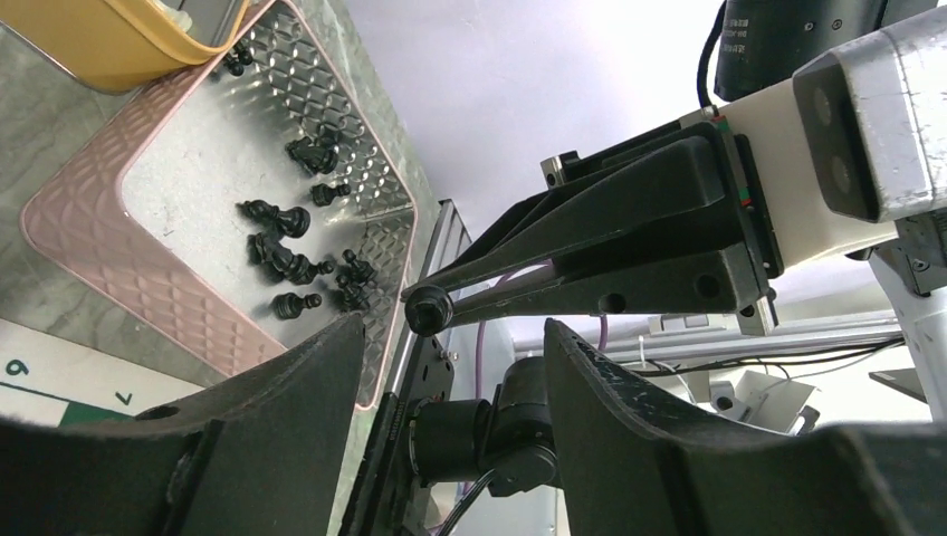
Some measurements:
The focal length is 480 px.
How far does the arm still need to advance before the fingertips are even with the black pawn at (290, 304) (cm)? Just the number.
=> 8
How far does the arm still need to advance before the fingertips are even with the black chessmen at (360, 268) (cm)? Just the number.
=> 14
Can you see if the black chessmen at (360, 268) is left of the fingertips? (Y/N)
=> Y
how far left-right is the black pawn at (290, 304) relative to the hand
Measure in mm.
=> left by 99
